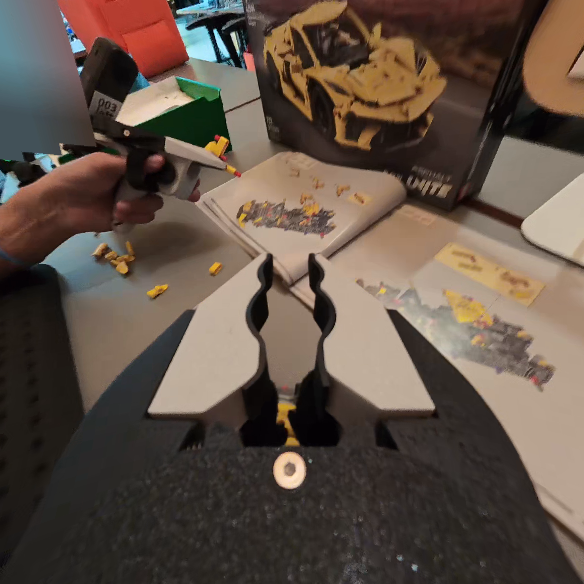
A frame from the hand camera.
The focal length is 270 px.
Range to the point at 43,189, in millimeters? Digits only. 285
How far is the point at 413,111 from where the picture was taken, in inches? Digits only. 11.2
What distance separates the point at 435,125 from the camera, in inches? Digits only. 10.8
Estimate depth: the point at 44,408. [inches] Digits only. 9.3
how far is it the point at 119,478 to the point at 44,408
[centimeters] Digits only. 26.3
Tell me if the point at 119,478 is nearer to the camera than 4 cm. nope
